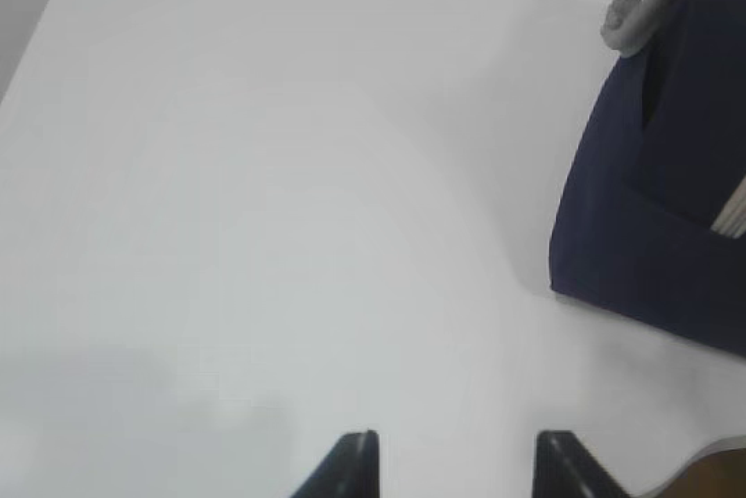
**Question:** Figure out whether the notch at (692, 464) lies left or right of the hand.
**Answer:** right

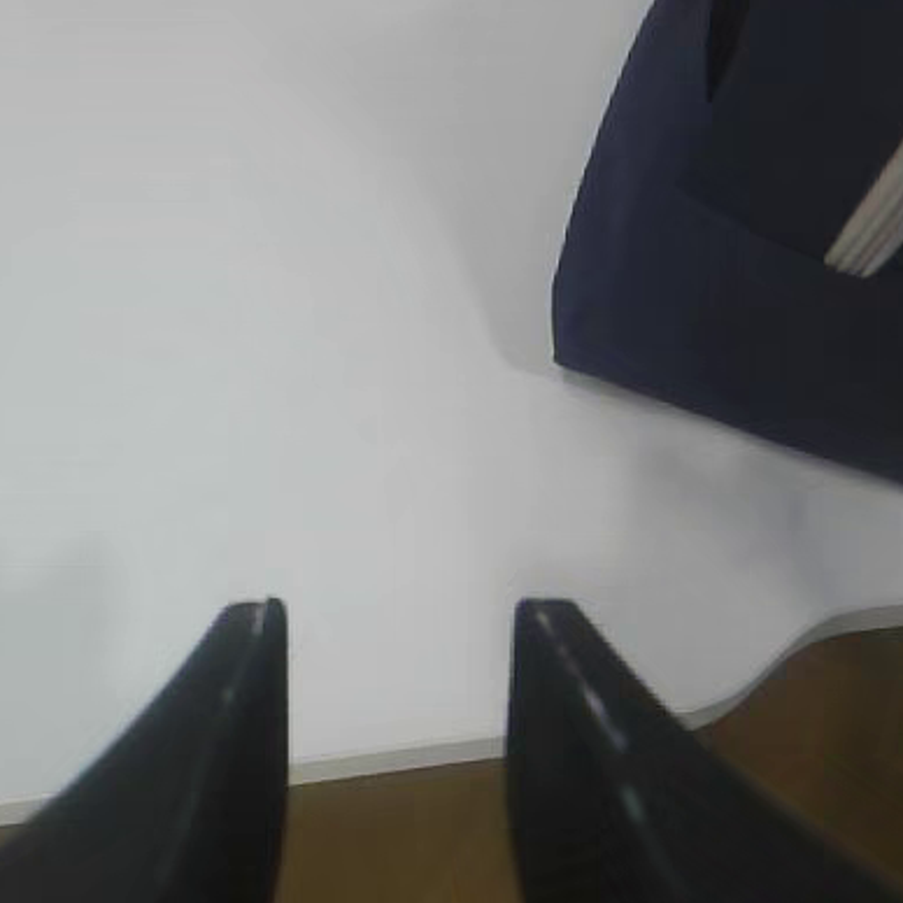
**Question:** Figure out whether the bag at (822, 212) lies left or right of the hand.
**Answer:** right

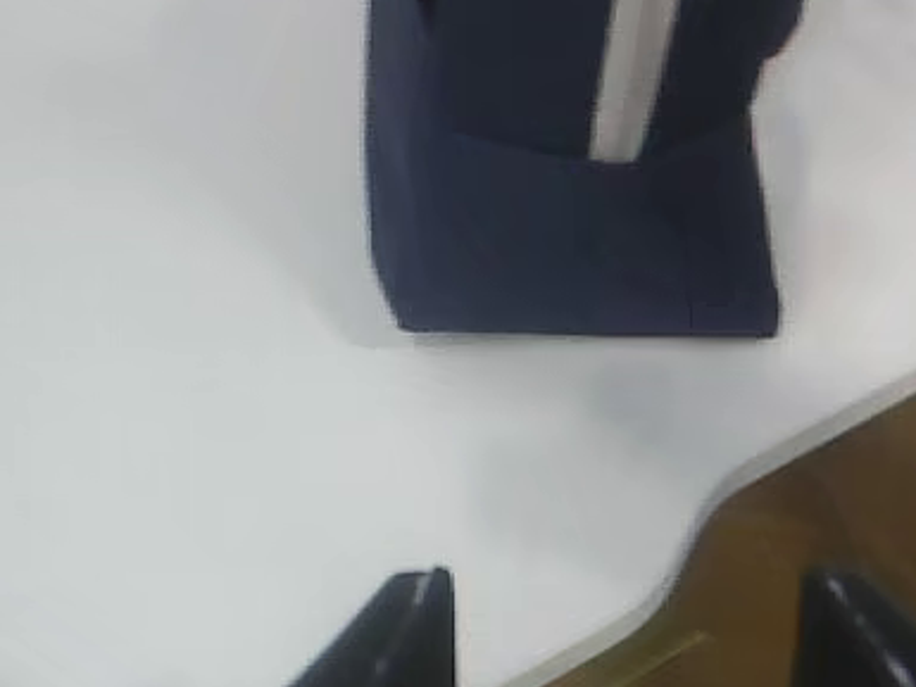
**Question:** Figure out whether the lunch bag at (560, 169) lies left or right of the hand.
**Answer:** left

